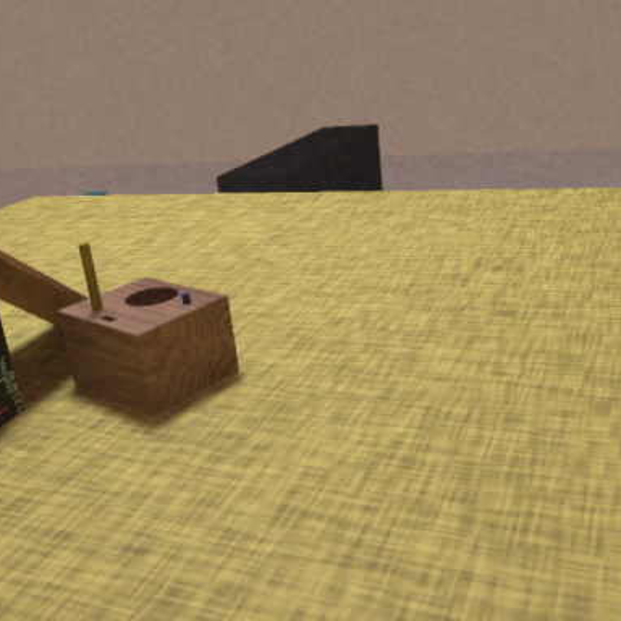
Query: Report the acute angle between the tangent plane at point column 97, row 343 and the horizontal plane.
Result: About 90 deg
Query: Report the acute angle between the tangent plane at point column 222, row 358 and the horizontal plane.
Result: About 90 deg
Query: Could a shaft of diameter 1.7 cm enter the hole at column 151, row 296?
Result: Yes
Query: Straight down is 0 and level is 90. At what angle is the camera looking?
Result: About 69 deg
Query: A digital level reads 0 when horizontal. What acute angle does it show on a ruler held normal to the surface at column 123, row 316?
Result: About 90 deg
